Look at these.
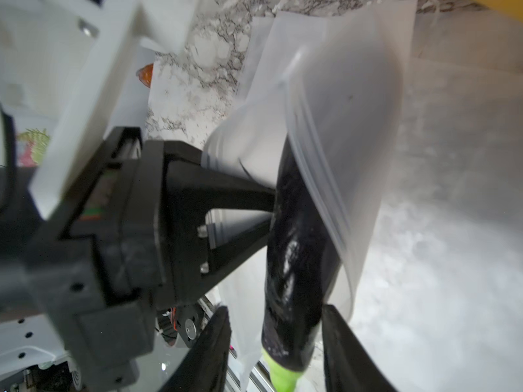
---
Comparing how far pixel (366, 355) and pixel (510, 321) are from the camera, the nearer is pixel (366, 355).
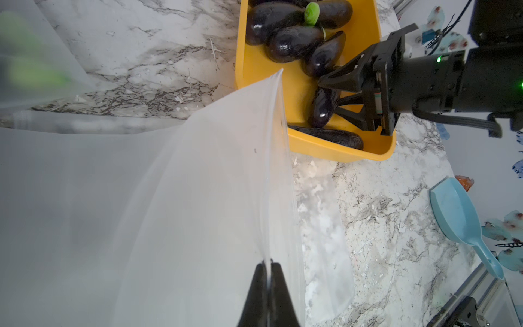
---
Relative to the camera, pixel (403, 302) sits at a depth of 12.1 inches.
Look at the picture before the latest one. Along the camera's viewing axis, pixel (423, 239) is 6.5 inches out.
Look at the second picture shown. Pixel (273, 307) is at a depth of 2.7 inches.
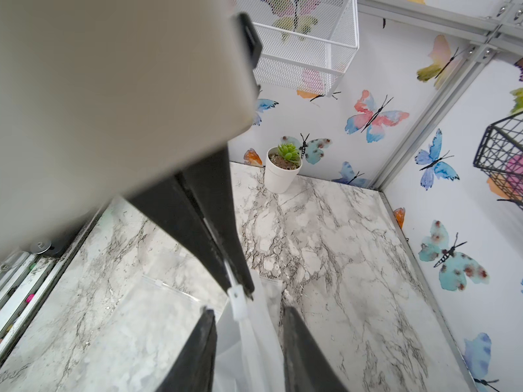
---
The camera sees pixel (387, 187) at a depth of 28.3 inches.
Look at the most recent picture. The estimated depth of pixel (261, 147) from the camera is 26.9 inches.
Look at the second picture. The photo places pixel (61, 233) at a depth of 6.0 inches.
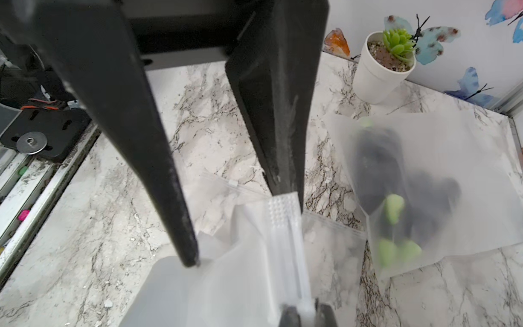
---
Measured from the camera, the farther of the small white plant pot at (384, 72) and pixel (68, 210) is the small white plant pot at (384, 72).
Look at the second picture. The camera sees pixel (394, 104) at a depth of 7.7 inches.
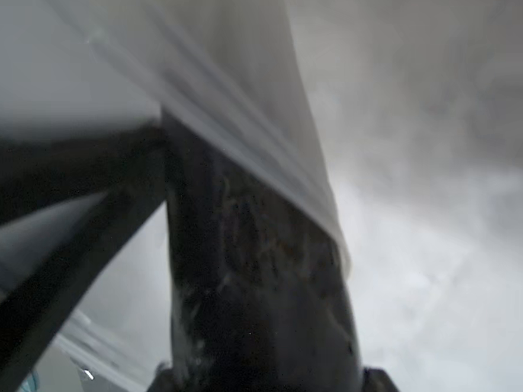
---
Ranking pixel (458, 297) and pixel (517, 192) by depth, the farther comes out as pixel (458, 297).
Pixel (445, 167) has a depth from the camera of 5.3 inches.
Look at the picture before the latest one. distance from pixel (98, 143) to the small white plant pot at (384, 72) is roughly 16.6 inches
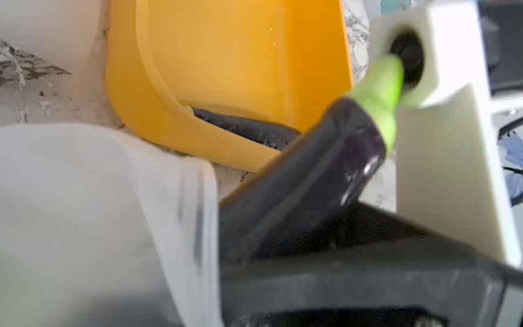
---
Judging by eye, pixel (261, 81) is 16.1 inches from the camera.
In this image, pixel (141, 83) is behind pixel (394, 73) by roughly 3.7 inches.
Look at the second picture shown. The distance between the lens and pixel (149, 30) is 8.8 inches.
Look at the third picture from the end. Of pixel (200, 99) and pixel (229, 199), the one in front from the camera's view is pixel (229, 199).
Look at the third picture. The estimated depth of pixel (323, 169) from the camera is 28.8 inches.
